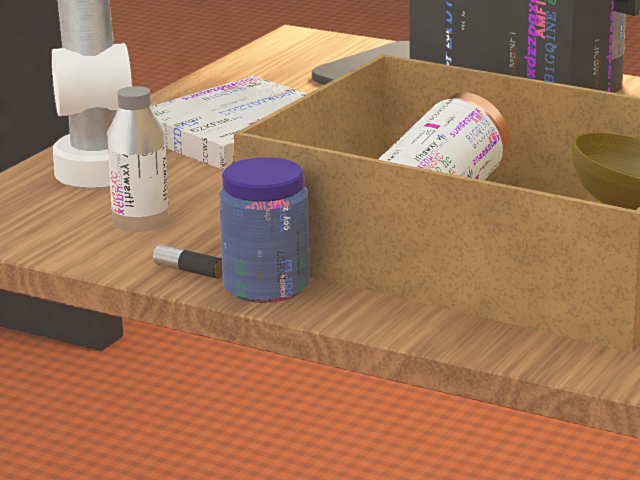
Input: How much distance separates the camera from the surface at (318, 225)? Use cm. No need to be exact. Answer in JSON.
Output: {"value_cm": 170}
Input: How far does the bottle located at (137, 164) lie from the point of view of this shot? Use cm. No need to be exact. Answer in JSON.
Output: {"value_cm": 180}
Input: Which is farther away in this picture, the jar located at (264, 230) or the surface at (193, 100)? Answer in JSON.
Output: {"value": "surface at (193, 100)"}
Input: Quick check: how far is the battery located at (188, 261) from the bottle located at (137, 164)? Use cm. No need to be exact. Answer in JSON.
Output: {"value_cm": 13}
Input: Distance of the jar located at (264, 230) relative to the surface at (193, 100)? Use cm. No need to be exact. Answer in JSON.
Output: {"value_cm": 47}
